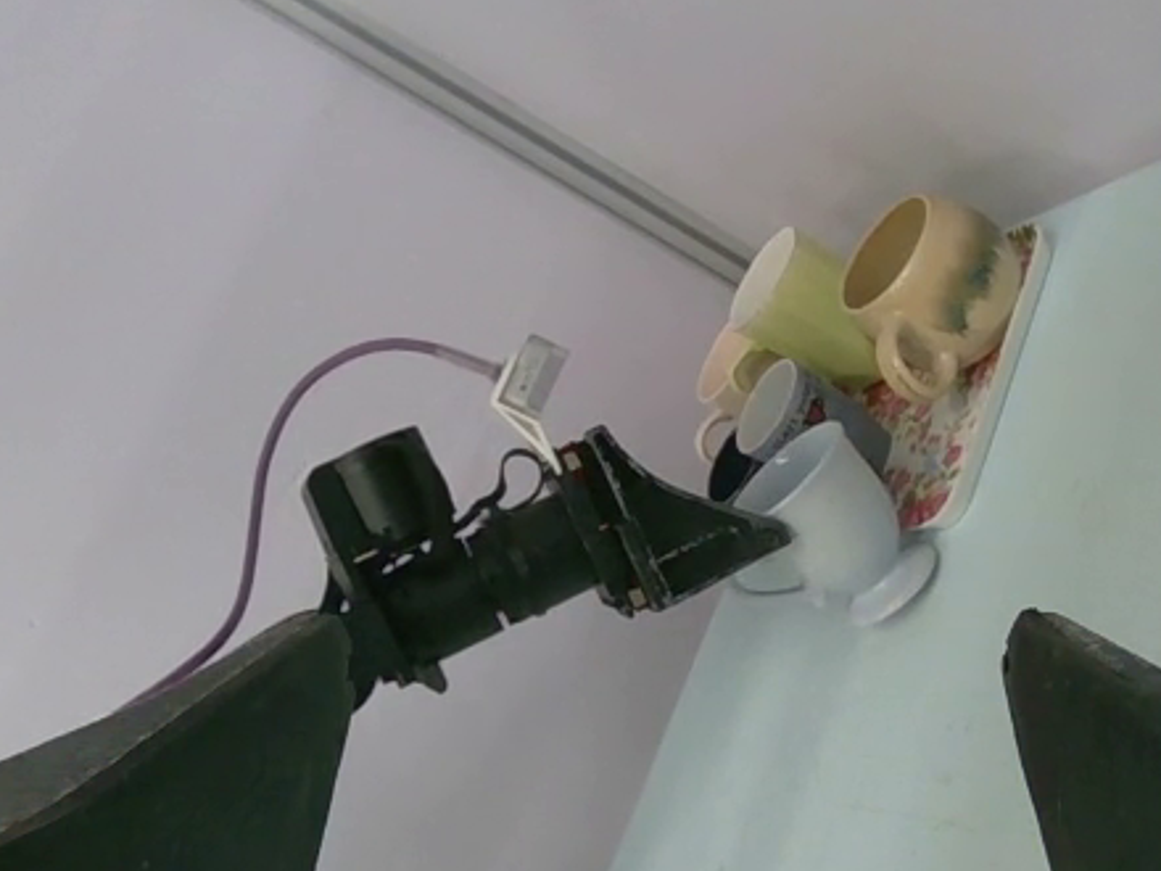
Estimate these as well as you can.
depth reading for the white cup located at (816,489) = 24.3 inches
the tan cup located at (932,278) span across = 4.0 inches
the mug located at (800,402) camera depth = 28.7 inches
depth reading for the tan cup located at (932,278) = 26.2 inches
